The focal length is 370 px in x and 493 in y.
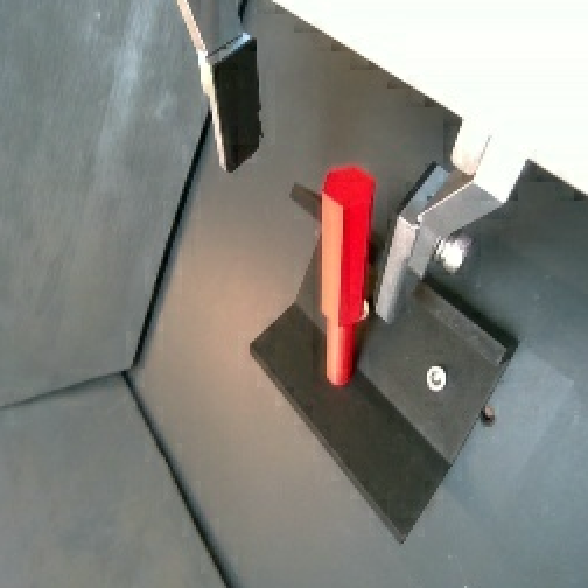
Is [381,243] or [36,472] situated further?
[36,472]

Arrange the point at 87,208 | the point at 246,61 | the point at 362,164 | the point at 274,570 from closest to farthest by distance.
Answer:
the point at 246,61
the point at 362,164
the point at 274,570
the point at 87,208

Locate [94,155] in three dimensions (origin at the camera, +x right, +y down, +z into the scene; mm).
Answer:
(-176, -92, 316)

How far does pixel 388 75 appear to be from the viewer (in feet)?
0.73

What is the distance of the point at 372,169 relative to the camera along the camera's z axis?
22.6 centimetres

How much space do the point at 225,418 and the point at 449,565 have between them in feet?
0.58

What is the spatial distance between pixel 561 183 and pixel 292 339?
0.15 meters

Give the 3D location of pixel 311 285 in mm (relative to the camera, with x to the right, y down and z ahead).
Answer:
(12, -4, 242)

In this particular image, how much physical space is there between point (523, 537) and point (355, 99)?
0.20 meters

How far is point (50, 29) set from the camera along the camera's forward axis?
29.1cm

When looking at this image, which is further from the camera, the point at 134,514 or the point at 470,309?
the point at 134,514

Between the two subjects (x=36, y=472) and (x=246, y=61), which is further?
(x=36, y=472)

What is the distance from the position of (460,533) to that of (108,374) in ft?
1.09

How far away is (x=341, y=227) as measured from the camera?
145 mm

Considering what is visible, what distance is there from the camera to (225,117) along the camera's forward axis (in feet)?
0.48

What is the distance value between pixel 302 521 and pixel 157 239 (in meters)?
0.22

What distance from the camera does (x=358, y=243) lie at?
0.499 feet

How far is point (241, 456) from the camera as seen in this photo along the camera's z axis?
28.5 centimetres

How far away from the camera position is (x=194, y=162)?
0.33m

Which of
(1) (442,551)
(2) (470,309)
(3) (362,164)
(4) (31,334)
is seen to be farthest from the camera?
(4) (31,334)

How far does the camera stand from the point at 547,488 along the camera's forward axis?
0.554ft

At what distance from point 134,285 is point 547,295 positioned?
1.066ft

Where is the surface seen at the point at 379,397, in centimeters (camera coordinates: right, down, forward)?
(4.9, 4.5, 20.9)
